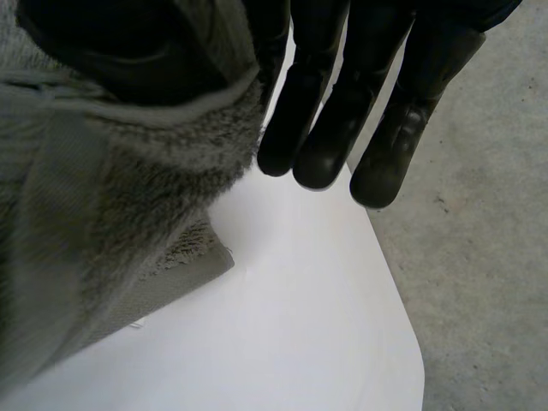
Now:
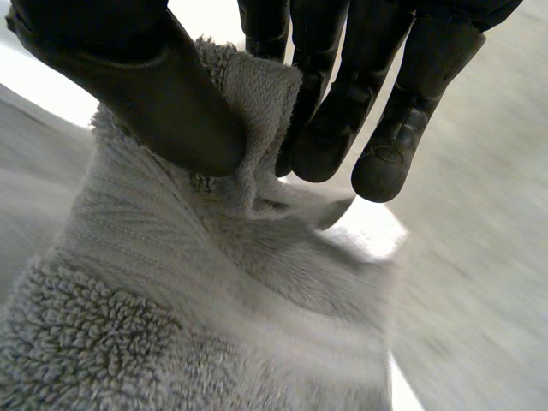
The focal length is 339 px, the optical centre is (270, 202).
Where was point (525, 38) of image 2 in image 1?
out of view
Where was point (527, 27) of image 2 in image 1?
out of view
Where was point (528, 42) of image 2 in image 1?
out of view
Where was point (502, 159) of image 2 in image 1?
out of view
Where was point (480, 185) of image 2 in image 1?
out of view
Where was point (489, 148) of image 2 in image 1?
out of view
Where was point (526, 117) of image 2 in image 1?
out of view
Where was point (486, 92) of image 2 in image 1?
out of view
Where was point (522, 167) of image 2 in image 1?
out of view
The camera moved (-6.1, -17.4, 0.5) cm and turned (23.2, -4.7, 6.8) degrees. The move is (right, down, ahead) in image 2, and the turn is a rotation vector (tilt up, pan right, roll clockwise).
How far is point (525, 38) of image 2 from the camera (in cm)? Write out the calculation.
Same point in image 1: out of view, so can't triangulate
Estimated depth ≈ 52.0 cm
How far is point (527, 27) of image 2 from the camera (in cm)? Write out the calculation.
Same point in image 1: out of view, so can't triangulate
Estimated depth ≈ 52.0 cm
